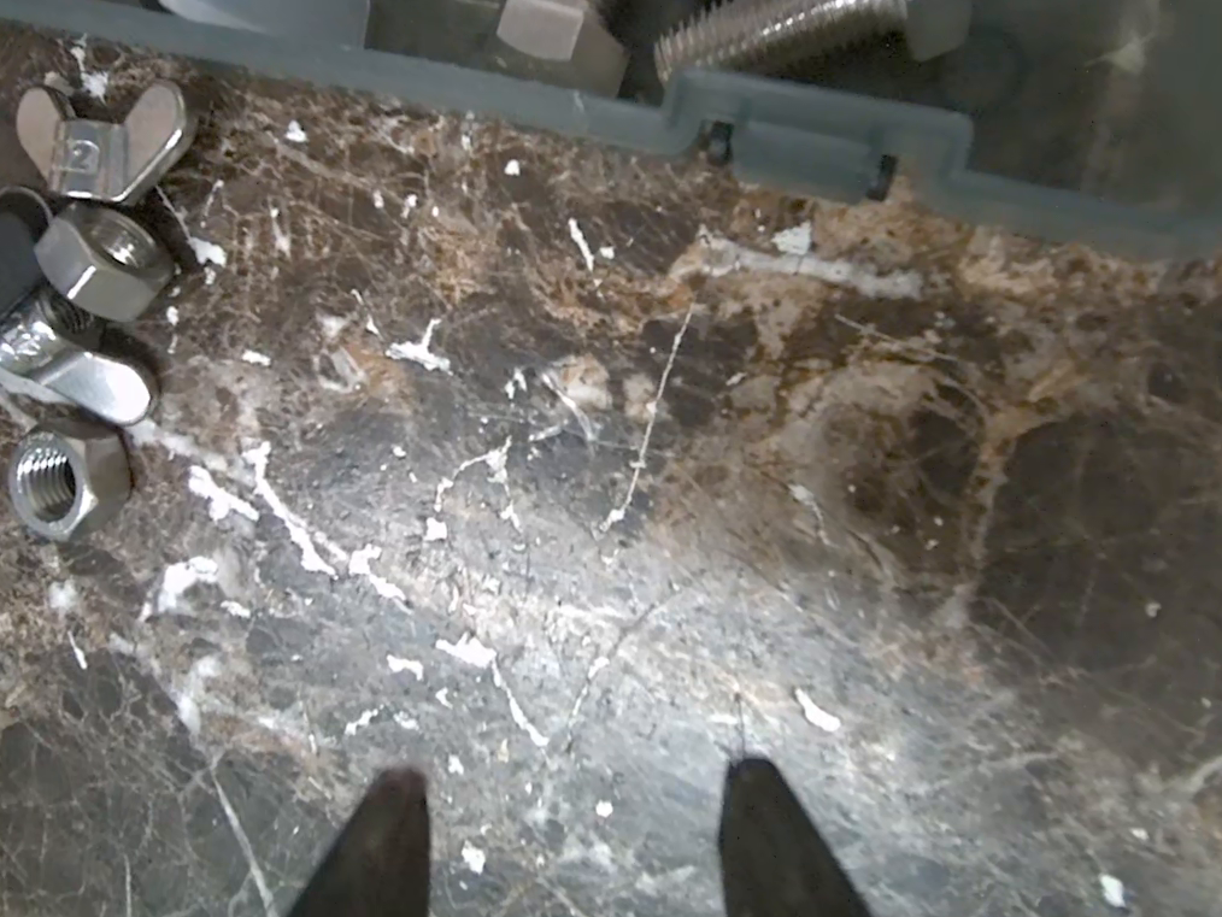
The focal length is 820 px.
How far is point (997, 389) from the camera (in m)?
0.15
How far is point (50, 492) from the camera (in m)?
0.20
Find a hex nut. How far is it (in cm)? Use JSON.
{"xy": [100, 258], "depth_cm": 17.6}
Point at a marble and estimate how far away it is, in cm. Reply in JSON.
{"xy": [1200, 600], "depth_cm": 14.2}
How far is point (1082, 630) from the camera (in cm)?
14.7
